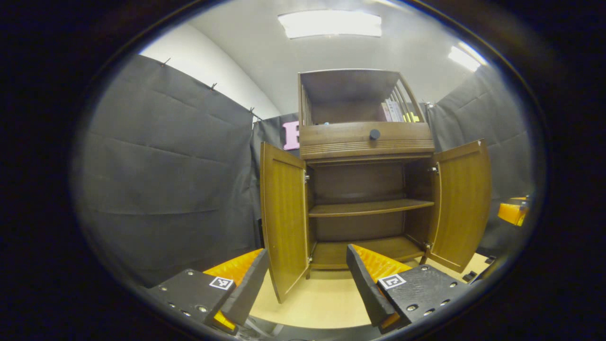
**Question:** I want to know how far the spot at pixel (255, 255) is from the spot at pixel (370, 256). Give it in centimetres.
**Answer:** About 9.7 cm.

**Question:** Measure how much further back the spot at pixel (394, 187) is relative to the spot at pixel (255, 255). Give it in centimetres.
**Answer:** About 31.7 cm.

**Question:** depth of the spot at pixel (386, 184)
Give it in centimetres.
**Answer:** About 43.2 cm.

